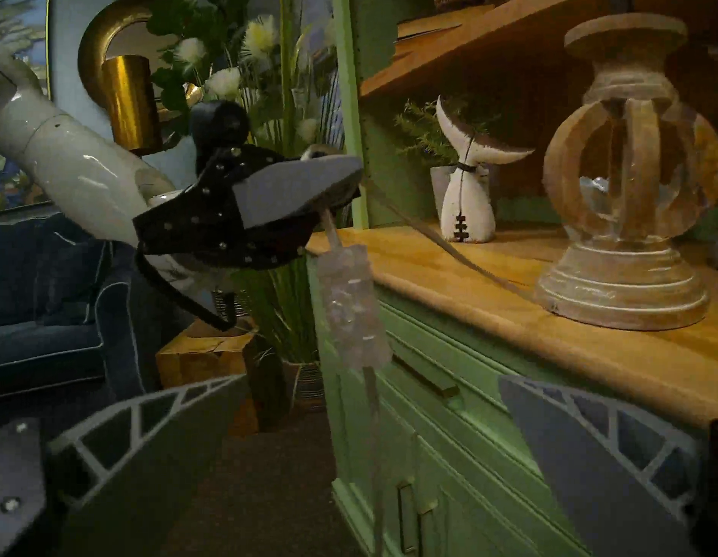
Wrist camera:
Question: What's the depth of the surface at [600, 483] in this frame?
Answer: 6.4 centimetres

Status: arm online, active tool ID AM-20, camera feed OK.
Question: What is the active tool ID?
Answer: AM-20

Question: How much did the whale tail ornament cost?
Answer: Can't tell from the photo.

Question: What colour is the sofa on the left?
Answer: The sofa is dark blue.

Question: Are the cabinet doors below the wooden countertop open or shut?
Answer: They're shut.

